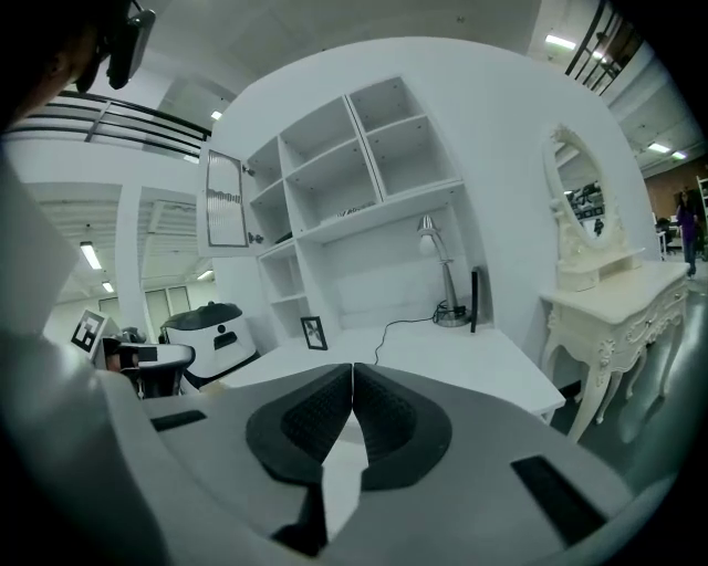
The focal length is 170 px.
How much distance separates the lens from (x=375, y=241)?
2.656 ft

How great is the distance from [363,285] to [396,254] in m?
0.23

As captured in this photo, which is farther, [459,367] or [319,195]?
[319,195]

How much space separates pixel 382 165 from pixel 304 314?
0.95m

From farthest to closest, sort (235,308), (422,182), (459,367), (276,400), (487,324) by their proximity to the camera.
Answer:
(235,308), (422,182), (487,324), (459,367), (276,400)

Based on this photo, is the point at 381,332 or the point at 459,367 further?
the point at 381,332

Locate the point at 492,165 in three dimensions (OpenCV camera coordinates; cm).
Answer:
(52.3, -44.3, 44.4)

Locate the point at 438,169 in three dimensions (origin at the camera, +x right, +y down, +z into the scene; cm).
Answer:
(36.8, -49.2, 60.2)

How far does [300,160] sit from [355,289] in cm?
81.5

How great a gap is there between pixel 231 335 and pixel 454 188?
1373 mm

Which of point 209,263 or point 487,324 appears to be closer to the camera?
point 487,324

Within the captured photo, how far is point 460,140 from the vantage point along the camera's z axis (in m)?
0.48

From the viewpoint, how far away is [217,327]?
0.83 metres

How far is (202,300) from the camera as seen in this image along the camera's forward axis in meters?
4.25

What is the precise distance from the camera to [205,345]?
73.5 centimetres

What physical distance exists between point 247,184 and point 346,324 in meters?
0.99

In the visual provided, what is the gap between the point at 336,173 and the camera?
746 millimetres

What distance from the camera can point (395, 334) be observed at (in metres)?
0.66

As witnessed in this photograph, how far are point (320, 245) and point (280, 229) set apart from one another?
331 millimetres

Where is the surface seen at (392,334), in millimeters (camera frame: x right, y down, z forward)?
(158, 218, 670)

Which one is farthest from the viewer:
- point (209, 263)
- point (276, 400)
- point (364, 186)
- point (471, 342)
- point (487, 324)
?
point (209, 263)

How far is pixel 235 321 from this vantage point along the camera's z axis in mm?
964

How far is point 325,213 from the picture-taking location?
882mm
